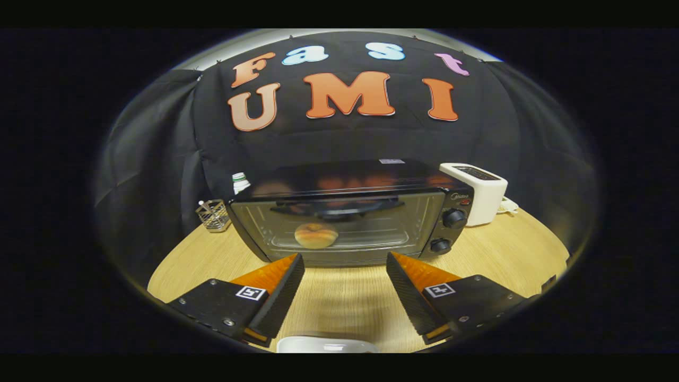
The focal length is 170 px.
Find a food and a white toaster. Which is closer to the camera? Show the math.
Food: at (315, 235), depth ~ 25.7 cm
White toaster: at (480, 191), depth ~ 34.8 cm
Comparison: 25.7 < 34.8
Answer: food
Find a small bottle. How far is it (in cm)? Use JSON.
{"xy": [240, 183], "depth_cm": 41.6}
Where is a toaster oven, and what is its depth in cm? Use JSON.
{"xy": [350, 213], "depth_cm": 23.1}
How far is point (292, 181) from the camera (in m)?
0.30
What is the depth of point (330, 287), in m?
0.27
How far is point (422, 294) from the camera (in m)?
0.08
